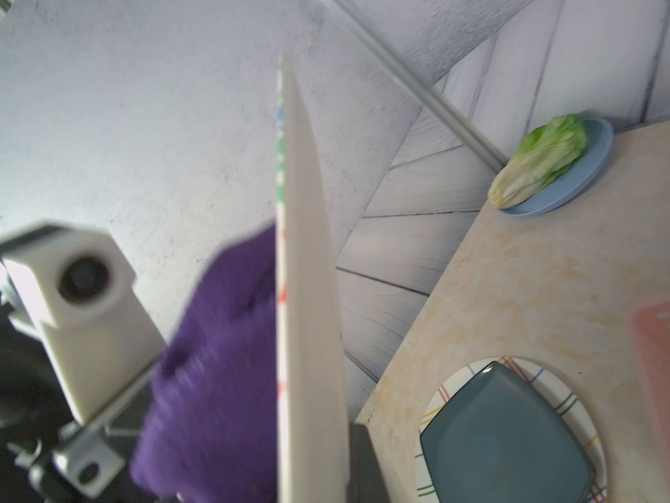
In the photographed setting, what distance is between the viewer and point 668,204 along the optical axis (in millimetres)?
390

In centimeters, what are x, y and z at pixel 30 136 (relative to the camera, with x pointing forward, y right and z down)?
(46.3, -49.0, -17.3)

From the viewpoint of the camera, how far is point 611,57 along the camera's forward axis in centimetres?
46.1

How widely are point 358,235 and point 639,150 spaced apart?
0.456 metres

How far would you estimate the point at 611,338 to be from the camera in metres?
0.360

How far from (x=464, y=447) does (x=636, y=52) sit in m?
0.560

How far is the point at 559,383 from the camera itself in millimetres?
375

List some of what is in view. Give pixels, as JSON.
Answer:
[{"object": "plate", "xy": [307, 304]}]

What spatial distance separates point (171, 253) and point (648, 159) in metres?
0.762

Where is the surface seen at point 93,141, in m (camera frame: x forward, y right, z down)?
(0.492, -0.410, -0.173)

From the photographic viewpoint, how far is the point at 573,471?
0.309 meters

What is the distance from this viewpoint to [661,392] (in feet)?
0.846

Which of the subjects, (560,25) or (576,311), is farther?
(560,25)

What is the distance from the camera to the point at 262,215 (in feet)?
1.961

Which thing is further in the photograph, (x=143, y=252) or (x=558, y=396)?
(x=143, y=252)

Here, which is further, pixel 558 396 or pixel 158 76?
pixel 158 76

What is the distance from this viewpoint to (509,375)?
411mm

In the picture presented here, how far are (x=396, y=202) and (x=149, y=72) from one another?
0.530 m
